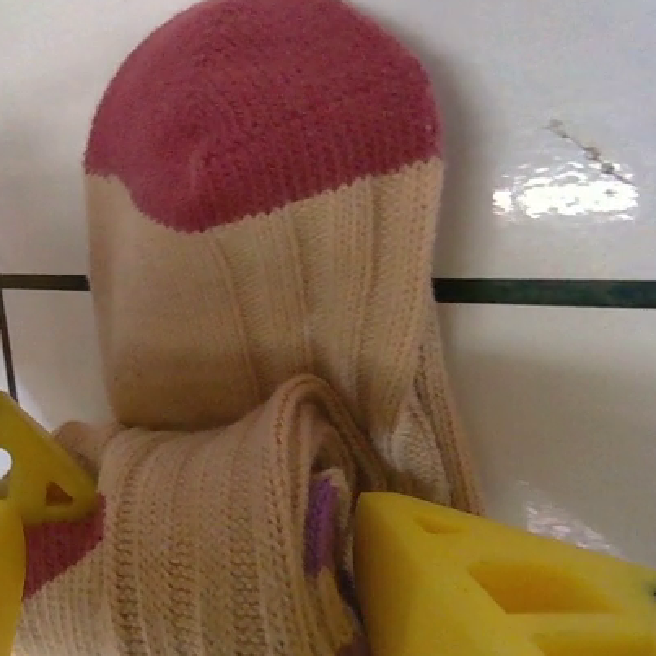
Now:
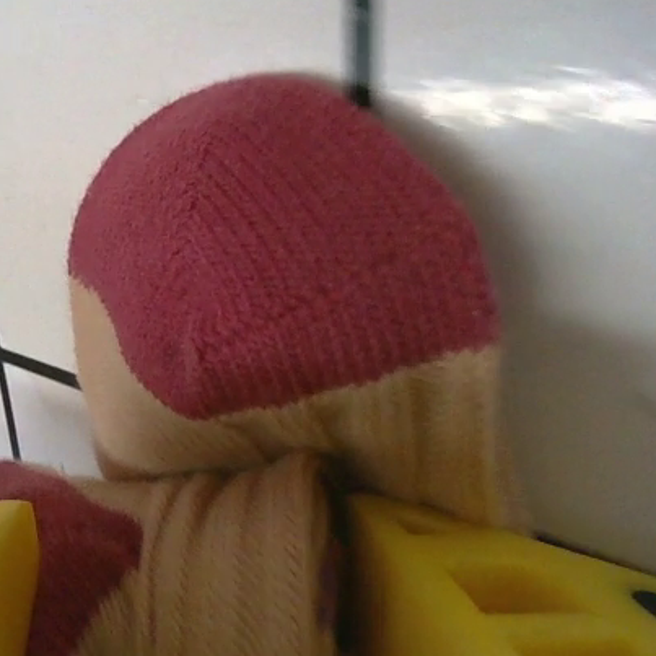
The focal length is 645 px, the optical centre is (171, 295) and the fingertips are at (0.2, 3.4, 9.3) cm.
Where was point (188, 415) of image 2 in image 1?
[187, 228]
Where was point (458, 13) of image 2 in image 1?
out of view
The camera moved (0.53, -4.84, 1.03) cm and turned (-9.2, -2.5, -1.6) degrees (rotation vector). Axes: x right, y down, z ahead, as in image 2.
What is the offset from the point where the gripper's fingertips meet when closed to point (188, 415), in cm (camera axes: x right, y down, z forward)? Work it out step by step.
In image 1: (187, 228)
Lens distortion: small
With the camera's turn undone = (187, 228) rotated by (9.2, 2.5, 1.6) degrees = (220, 121)
Shift in y = 121 - 415 = -294 px
Pixels from centre = 121 - 295 = -174 px
Depth = (focal length · move down - pixels from centre · move ahead) / shift = (645 · (-4.84) - (-174) · 1.03) / (-294) = (-3121.8 - (-179.22)) / (-294) = -2942.58 / (-294) = 10.0 cm
Right of the camera = (x - centre x) · depth / focal length = (188 - 171) · 10.0 / 645 = 0.3 cm
Down from the camera = (y - centre y) · depth / focal length = (415 - 295) · 10.0 / 645 = 1.9 cm
From the fingertips = (right, down, depth) - fingertips = (0.3, 1.9, 10.0) - (0.2, 3.4, 9.3) = (0.1, -1.5, 0.7) cm
Would closing now pinch that exact spot? maybe
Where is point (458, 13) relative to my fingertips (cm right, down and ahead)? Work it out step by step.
In image 1: out of view, so can't triangulate
Depth ≈ 7.3 cm
Right of the camera = (x - centre x) · depth / focal length = (458 - 171) · 7.3 / 645 = 3.2 cm
Down from the camera = (y - centre y) · depth / focal length = (13 - 295) · 7.3 / 645 = -3.2 cm
From the fingertips = (right, down, depth) - fingertips = (3.2, -3.2, 7.3) - (0.2, 3.4, 9.3) = (3.0, -6.6, -2.0) cm
Would closing now pinch that exact spot? no
